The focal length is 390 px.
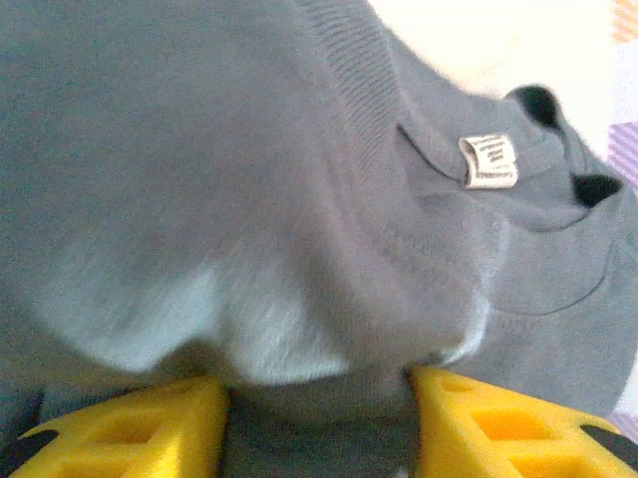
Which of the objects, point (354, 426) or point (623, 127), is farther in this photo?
point (623, 127)

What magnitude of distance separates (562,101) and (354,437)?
0.30 meters

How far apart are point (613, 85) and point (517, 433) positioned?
0.51 metres

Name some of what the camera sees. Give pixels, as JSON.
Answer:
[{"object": "inside-out t-shirt", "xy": [250, 179]}]

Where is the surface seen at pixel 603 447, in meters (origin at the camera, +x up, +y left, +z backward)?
(-0.031, -0.043, -0.058)

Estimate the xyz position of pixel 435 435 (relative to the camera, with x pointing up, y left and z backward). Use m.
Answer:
(-0.037, -0.023, -0.074)

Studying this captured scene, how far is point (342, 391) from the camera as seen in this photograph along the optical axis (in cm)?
7.8

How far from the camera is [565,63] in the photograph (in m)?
0.28

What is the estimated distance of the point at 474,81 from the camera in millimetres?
190

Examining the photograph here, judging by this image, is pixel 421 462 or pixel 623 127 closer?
pixel 421 462

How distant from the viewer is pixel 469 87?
0.610ft

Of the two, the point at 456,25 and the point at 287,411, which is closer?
the point at 287,411

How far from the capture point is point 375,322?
0.07 meters

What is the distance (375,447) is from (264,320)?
0.128 feet

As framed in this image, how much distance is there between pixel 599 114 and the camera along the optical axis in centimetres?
35.1

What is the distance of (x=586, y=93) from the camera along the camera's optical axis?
32.1 cm

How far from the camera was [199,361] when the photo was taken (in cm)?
7.2

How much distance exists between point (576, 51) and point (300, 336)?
34.7 centimetres
